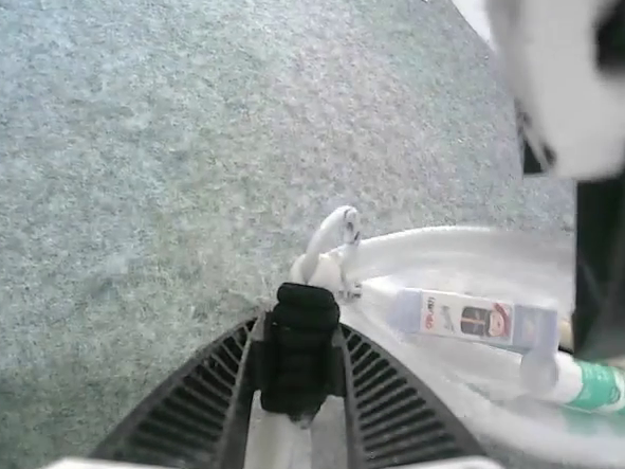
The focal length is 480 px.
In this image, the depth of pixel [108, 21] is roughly thirty-four centimetres.
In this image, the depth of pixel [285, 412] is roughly twelve centimetres.
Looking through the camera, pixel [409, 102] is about forty-two centimetres away.
